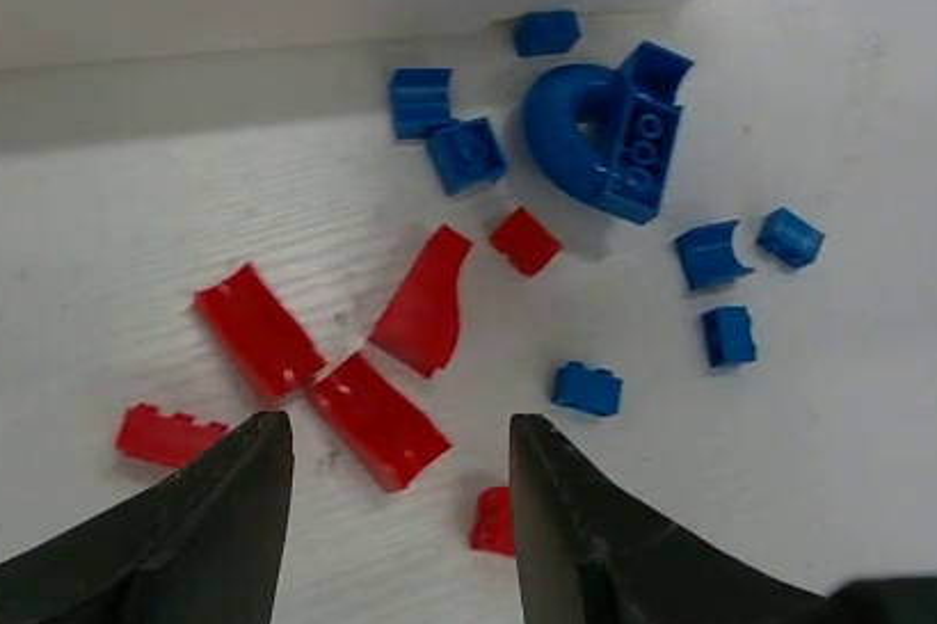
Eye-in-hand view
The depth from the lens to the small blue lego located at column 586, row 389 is 23 cm.
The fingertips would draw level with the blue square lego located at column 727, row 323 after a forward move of 7 cm.
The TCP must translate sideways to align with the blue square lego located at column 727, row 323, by 8 cm right.
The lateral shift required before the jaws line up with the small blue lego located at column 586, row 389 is 4 cm right.
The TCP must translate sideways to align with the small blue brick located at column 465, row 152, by 1 cm right.
